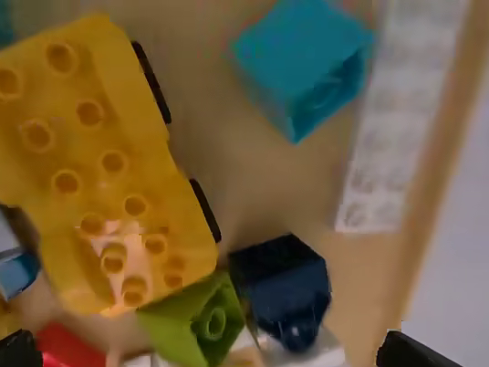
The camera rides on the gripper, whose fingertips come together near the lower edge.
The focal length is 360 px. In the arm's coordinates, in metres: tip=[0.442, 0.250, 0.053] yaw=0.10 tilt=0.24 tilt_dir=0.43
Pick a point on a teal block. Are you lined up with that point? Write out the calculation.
Teal block: at (305, 64)
Spot straight below the gripper: (180, 272)
Offset right in the picture ≈ 0.045 m
Offset up in the picture ≈ 0.072 m
Picture right, in the arm's axes = (cos(yaw), sin(yaw)) = (cos(0.10), sin(0.10)) = (0.995, 0.100)
Picture up, in the arm's axes = (-sin(yaw), cos(yaw)) = (-0.100, 0.995)
Move = offset right * picture right + offset up * picture up = 0.045 * (0.995, 0.100) + 0.072 * (-0.100, 0.995) = (0.038, 0.076) m
New position = tip + move = (0.442, 0.250) + (0.038, 0.076) = (0.480, 0.326) m
Distance to move = sqrt(0.038^2 + 0.076^2) = 0.085 m
Lined up (within 0.02 m)? 0.085 >= 0.02, so no
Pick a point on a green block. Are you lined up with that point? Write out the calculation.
Green block: at (199, 324)
Spot straight below the gripper: (180, 272)
Offset right in the picture ≈ 0.007 m
Offset up in the picture ≈ -0.027 m
Picture right, in the arm's axes = (cos(yaw), sin(yaw)) = (cos(0.10), sin(0.10)) = (0.995, 0.100)
Picture up, in the arm's axes = (-sin(yaw), cos(yaw)) = (-0.100, 0.995)
Move = offset right * picture right + offset up * picture up = 0.007 * (0.995, 0.100) + (-0.027) * (-0.100, 0.995) = (0.010, -0.026) m
New position = tip + move = (0.442, 0.250) + (0.010, -0.026) = (0.452, 0.224) m
Distance to move = sqrt(0.010^2 + (-0.026)^2) = 0.028 m
Lined up (within 0.02 m)? 0.028 >= 0.02, so no
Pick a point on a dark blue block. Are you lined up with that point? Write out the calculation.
Dark blue block: at (281, 285)
Spot straight below the gripper: (180, 272)
Offset right in the picture ≈ 0.039 m
Offset up in the picture ≈ -0.008 m
Picture right, in the arm's axes = (cos(yaw), sin(yaw)) = (cos(0.10), sin(0.10)) = (0.995, 0.100)
Picture up, in the arm's axes = (-sin(yaw), cos(yaw)) = (-0.100, 0.995)
Move = offset right * picture right + offset up * picture up = 0.039 * (0.995, 0.100) + (-0.008) * (-0.100, 0.995) = (0.040, -0.004) m
New position = tip + move = (0.442, 0.250) + (0.040, -0.004) = (0.482, 0.246) m
Distance to move = sqrt(0.040^2 + (-0.004)^2) = 0.040 m
Lined up (within 0.02 m)? 0.040 >= 0.02, so no
